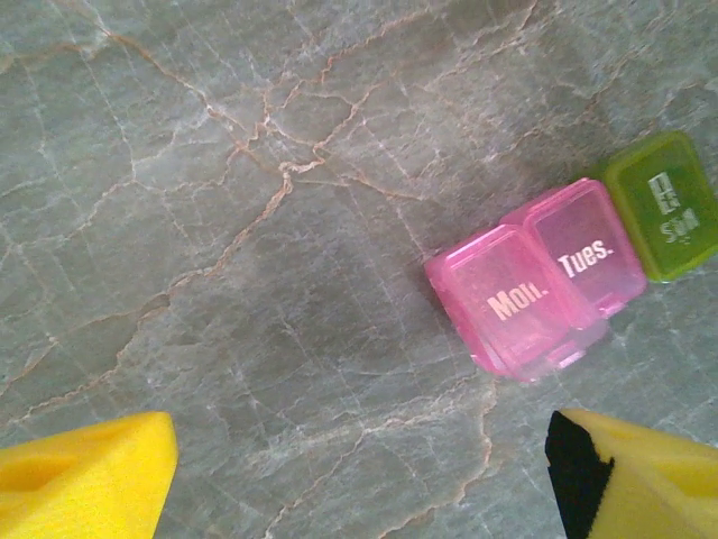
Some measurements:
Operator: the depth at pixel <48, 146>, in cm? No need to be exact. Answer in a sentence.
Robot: The range from the camera to pixel <48, 146> is 13 centimetres.
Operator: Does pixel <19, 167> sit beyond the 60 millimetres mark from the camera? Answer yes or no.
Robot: Yes.
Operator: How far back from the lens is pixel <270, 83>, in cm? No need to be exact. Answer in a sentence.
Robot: In this image, the depth of pixel <270, 83> is roughly 14 centimetres.
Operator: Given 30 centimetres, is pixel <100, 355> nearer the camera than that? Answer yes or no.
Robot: Yes.
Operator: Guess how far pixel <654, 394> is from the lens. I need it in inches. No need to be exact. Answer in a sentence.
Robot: From the viewpoint of this photo, pixel <654, 394> is 6 inches away.
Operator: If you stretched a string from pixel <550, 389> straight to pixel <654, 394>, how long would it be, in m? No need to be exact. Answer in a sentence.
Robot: Between pixel <550, 389> and pixel <654, 394>, the distance is 0.04 metres.
